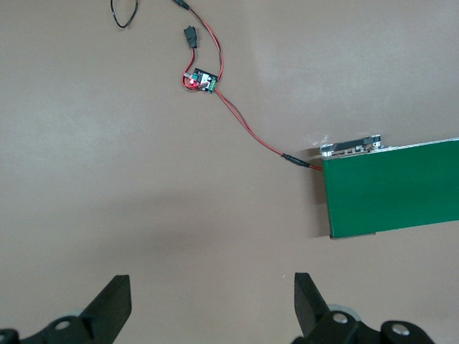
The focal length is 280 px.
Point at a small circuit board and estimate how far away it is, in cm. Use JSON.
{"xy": [203, 78], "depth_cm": 54.3}
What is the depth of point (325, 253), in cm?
59.8
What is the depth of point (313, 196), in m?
0.581
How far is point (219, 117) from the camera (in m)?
0.565
